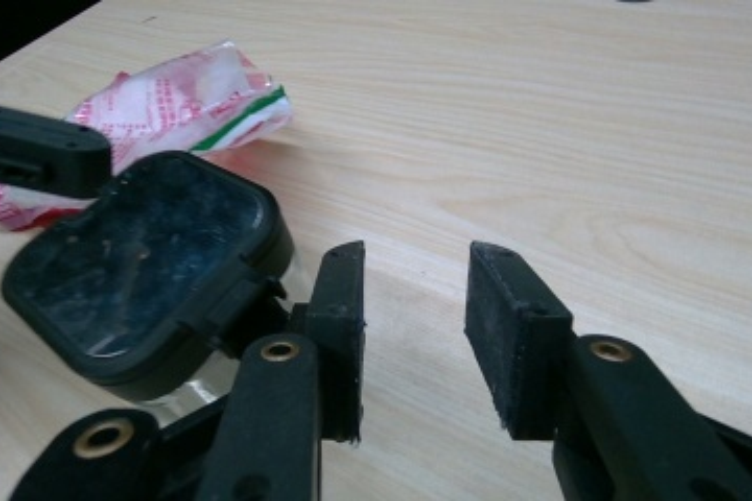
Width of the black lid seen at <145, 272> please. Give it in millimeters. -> 74 mm
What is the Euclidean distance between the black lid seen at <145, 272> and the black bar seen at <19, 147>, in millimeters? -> 68 mm
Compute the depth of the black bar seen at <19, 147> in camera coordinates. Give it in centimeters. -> 15.4 cm
